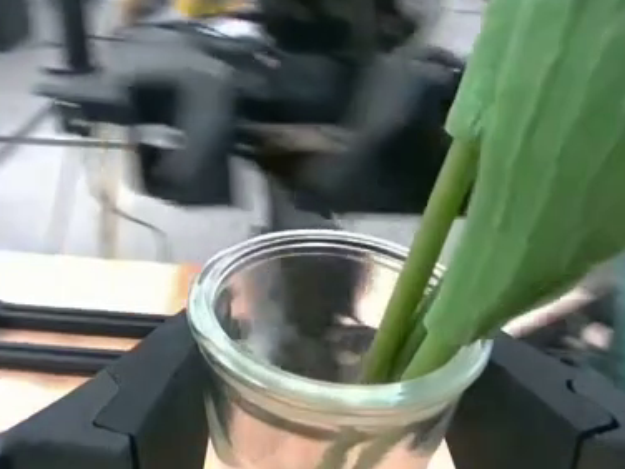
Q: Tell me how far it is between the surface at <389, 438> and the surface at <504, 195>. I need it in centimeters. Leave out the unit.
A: 3.7
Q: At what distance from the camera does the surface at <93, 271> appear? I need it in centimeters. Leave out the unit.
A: 63.5
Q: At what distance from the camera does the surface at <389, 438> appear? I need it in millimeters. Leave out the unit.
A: 73
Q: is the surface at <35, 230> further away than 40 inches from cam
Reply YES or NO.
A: YES
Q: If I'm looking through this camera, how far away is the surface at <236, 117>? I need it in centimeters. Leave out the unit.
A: 23.5
